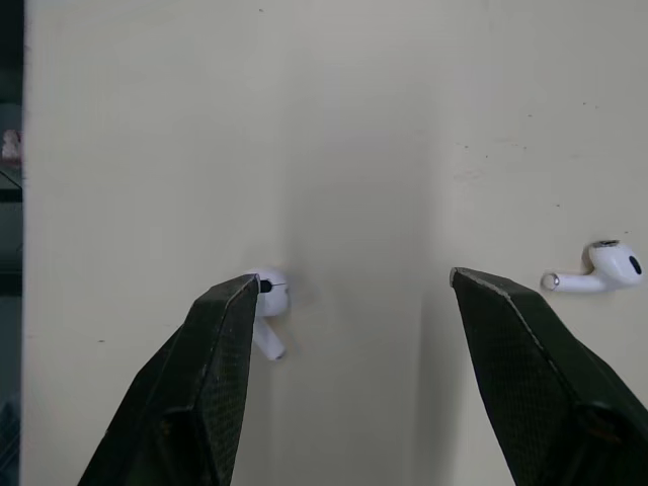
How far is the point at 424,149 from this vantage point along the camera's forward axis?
0.396 ft

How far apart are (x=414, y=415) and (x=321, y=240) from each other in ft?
0.208

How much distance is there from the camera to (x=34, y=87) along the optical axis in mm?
111

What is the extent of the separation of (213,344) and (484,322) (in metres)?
0.056

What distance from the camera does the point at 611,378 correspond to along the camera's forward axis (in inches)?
2.40

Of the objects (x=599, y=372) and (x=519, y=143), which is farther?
(x=519, y=143)

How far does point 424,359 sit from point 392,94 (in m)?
0.083

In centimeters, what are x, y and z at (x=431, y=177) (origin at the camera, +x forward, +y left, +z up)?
(12.2, -3.3, 2.0)

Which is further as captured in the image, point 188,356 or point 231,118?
point 231,118

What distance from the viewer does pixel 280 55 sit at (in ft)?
0.375

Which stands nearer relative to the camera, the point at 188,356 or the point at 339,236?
the point at 188,356

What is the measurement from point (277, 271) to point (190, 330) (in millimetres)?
51

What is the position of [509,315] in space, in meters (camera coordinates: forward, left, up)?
(0.074, -0.035, -0.013)

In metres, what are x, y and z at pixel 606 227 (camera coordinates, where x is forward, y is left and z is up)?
(0.127, -0.091, 0.006)

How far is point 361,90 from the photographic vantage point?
0.118 meters

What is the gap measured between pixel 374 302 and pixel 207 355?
67mm

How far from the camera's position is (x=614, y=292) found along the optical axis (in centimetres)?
12.5

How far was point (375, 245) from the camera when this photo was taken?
4.80 inches

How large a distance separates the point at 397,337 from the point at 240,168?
0.233 ft

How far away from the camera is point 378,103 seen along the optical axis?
11.9 centimetres

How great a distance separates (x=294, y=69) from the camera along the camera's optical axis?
4.54 inches
